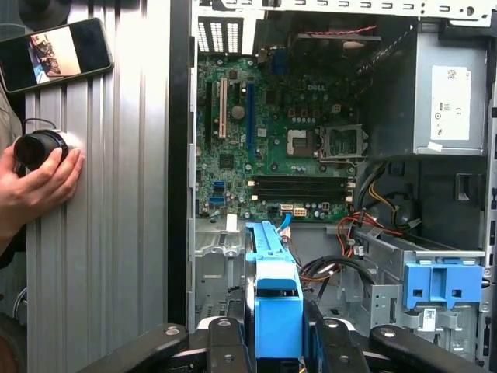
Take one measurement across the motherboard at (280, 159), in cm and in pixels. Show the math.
True size ≈ 22.4 cm
Opposite edges: (280, 217), (282, 66)
Size in the image = sqrt((282 - 280)^2 + (217 - 66)^2) = 151 px
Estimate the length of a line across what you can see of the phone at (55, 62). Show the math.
True size ≈ 7.9 cm
Opposite edges: (47, 30), (60, 82)
Size in the image = sqrt((60 - 47)^2 + (82 - 30)^2) = 54 px
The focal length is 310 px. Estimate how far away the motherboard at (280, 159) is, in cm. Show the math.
Distance from the camera = focal length * true size / size in the image = 310 * 22.4 / 151 = 46.0 cm
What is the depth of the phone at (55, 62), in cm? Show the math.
Distance from the camera = focal length * true size / size in the image = 310 * 7.9 / 54 = 45.4 cm
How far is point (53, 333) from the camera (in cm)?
47.2
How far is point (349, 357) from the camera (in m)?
0.089
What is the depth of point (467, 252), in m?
0.328
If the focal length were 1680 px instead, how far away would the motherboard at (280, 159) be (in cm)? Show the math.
Distance from the camera = focal length * true size / size in the image = 1680 * 22.4 / 151 = 249.2 cm
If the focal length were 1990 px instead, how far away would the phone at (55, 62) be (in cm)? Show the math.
Distance from the camera = focal length * true size / size in the image = 1990 * 7.9 / 54 = 291.1 cm
